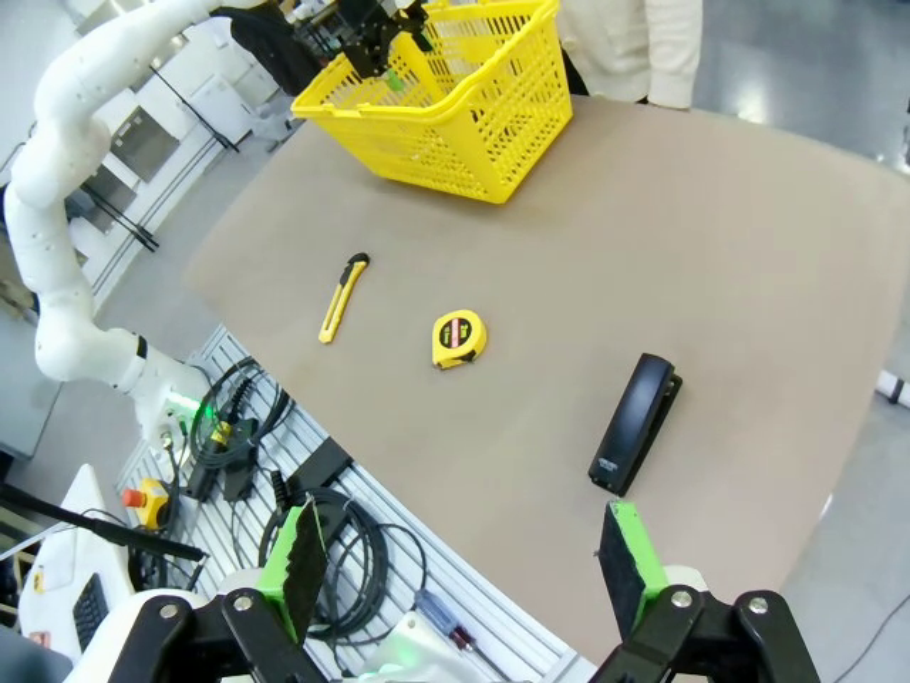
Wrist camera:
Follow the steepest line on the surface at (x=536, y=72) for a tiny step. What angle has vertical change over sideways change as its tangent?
82 deg

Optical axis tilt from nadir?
41 deg

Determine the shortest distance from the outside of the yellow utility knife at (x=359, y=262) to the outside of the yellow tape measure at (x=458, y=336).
6.7in

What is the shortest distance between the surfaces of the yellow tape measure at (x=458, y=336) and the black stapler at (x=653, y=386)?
6.9in

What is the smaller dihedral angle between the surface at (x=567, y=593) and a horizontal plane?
0 deg

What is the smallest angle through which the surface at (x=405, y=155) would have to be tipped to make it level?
83 deg

